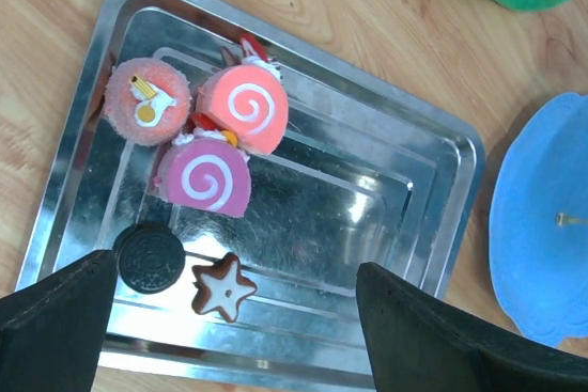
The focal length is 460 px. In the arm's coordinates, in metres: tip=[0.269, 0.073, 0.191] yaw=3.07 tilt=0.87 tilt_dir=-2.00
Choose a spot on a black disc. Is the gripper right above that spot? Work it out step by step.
Black disc: pixel (151, 251)
Going straight down, the gripper lands at: (137, 214)
Offset right in the image ≈ 0.007 m
Offset up in the image ≈ -0.024 m
Image right, in the arm's axes = (cos(yaw), sin(yaw)) = (cos(3.07), sin(3.07)) = (-0.997, 0.072)
Image up, in the arm's axes = (-sin(yaw), cos(yaw)) = (-0.072, -0.997)
Move = offset right * image right + offset up * image up = 0.007 * (-0.997, 0.072) + (-0.024) * (-0.072, -0.997) = (-0.005, 0.024) m
Target = tip + move = (0.269, 0.073) + (-0.005, 0.024) = (0.264, 0.097) m
Length of the move = sqrt((-0.005)^2 + 0.024^2) = 0.025 m
Lined up (within 0.02 m)? 0.025 >= 0.02, so no
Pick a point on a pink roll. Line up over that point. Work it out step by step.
Pink roll: pixel (201, 174)
Going straight down, the gripper lands at: (137, 214)
Offset right in the image ≈ 0.034 m
Offset up in the image ≈ 0.029 m
Image right, in the arm's axes = (cos(yaw), sin(yaw)) = (cos(3.07), sin(3.07)) = (-0.997, 0.072)
Image up, in the arm's axes = (-sin(yaw), cos(yaw)) = (-0.072, -0.997)
Move = offset right * image right + offset up * image up = 0.034 * (-0.997, 0.072) + 0.029 * (-0.072, -0.997) = (-0.036, -0.026) m
Target = tip + move = (0.269, 0.073) + (-0.036, -0.026) = (0.233, 0.047) m
Length of the move = sqrt((-0.036)^2 + (-0.026)^2) = 0.044 m
Lined up before moving (within 0.02 m)? 0.044 >= 0.02, so no
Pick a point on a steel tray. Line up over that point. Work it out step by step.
Steel tray: pixel (366, 182)
Going straight down, the gripper lands at: (137, 214)
Offset right in the image ≈ 0.188 m
Offset up in the image ≈ 0.023 m
Image right, in the arm's axes = (cos(yaw), sin(yaw)) = (cos(3.07), sin(3.07)) = (-0.997, 0.072)
Image up, in the arm's axes = (-sin(yaw), cos(yaw)) = (-0.072, -0.997)
Move = offset right * image right + offset up * image up = 0.188 * (-0.997, 0.072) + 0.023 * (-0.072, -0.997) = (-0.189, -0.009) m
Target = tip + move = (0.269, 0.073) + (-0.189, -0.009) = (0.080, 0.064) m
Length of the move = sqrt((-0.189)^2 + (-0.009)^2) = 0.189 m
Lined up before moving (within 0.02 m)? 0.189 >= 0.02, so no
